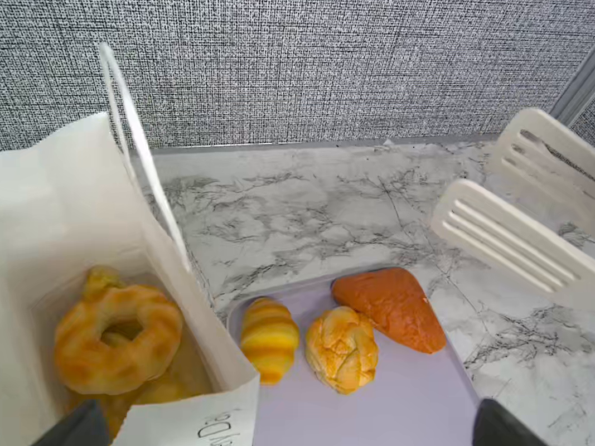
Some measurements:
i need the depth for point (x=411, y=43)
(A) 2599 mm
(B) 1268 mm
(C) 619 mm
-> (C) 619 mm
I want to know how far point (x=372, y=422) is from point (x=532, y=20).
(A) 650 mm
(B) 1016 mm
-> (A) 650 mm
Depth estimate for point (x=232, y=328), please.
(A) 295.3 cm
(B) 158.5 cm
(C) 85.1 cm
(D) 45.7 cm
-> (D) 45.7 cm
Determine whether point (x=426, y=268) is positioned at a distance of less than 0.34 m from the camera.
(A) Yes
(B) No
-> (B) No
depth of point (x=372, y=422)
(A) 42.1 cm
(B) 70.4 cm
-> (A) 42.1 cm
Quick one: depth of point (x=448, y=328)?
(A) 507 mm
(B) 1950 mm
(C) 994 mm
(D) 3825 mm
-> (A) 507 mm
